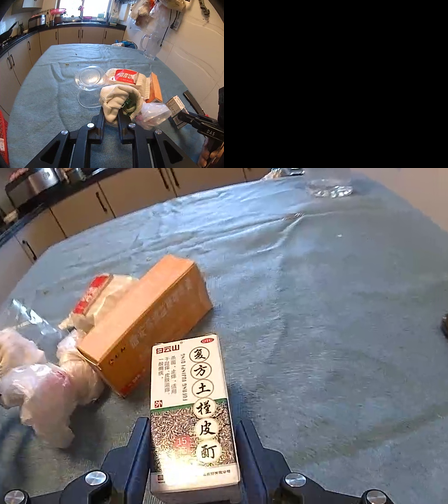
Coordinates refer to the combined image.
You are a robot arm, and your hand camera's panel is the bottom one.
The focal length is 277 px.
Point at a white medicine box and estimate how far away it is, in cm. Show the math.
Location: (190, 403)
Endpoints: (151, 420), (231, 418)
Span in pixels = √((231 − 151)² + (420 − 418)²) = 80 px
Physical span ≈ 3.4 cm
Distance from the camera = focal length × physical span ÷ span in pixels = 277 × 3.4 ÷ 80 = 11.8 cm
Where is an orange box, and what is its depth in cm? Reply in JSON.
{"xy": [148, 322], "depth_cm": 17.8}
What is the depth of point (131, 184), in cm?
120.8
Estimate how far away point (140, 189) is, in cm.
122.9
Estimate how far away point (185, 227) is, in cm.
36.2
